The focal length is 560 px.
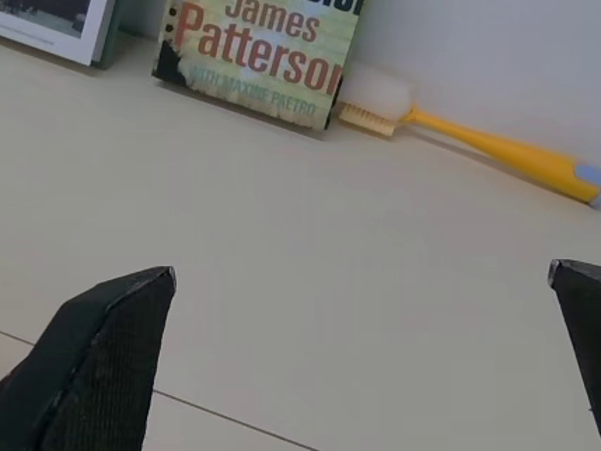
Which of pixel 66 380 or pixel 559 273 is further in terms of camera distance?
pixel 559 273

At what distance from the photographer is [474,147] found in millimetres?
564

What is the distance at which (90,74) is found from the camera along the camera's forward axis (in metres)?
0.525

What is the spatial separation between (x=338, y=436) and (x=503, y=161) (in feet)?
1.259

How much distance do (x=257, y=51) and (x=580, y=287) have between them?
0.455m

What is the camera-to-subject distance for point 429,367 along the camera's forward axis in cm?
31.4

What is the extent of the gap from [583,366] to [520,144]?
1.640 ft

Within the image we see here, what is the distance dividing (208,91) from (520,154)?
31.0 cm

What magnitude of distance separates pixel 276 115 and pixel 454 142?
0.645 feet

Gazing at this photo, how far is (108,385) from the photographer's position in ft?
0.240

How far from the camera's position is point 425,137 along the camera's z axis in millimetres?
572

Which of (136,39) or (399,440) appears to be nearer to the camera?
(399,440)

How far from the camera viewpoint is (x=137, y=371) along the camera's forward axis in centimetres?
8.5

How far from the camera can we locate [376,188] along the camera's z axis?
474mm

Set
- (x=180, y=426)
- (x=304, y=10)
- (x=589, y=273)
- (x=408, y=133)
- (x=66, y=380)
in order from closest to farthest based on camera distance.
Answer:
(x=66, y=380), (x=589, y=273), (x=180, y=426), (x=304, y=10), (x=408, y=133)

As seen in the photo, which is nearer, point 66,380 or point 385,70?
point 66,380

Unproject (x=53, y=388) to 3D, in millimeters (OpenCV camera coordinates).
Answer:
(-28, 18, 62)

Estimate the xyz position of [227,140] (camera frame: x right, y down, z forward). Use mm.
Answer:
(-63, -73, 481)

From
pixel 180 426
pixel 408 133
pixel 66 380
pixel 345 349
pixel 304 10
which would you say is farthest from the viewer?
pixel 408 133

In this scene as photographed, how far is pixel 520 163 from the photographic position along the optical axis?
0.544m

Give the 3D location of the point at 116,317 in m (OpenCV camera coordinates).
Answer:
(-0.025, 0.013, 0.077)

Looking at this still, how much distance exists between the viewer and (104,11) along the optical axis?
0.504m

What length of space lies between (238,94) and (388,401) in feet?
1.088
